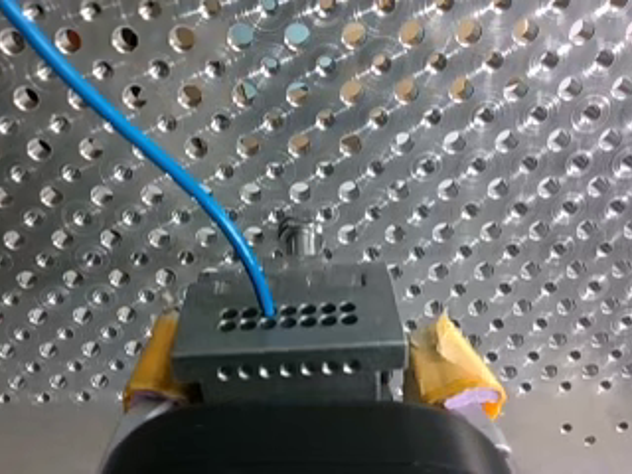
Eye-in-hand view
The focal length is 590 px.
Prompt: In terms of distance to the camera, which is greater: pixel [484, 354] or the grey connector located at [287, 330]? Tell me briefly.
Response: Pixel [484, 354], I'd say.

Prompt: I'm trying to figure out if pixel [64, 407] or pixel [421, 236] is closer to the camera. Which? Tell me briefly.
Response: Pixel [421, 236] is in front.

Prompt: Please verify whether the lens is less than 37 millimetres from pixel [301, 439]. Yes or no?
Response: No

